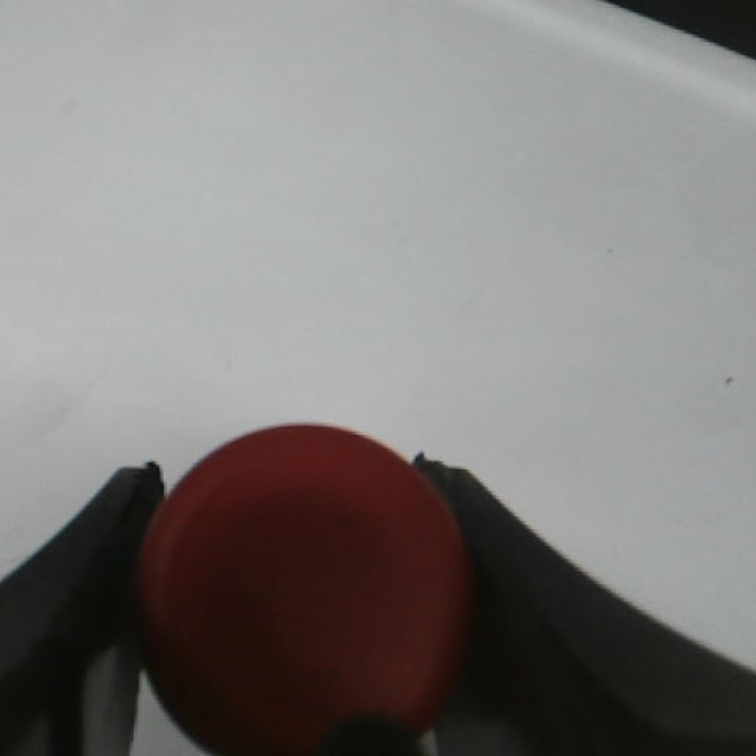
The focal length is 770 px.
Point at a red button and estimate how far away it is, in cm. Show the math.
Location: (304, 574)
Endpoints: (139, 590), (470, 590)
Size in the image = 470 - 139 = 331 px
Physical size ~ 4.0 cm
Distance = focal length * physical size / size in the image = 770 * 4.0 / 331 = 9.3 cm
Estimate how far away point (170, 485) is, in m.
0.163
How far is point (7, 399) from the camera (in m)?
0.167
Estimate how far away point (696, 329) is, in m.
0.177
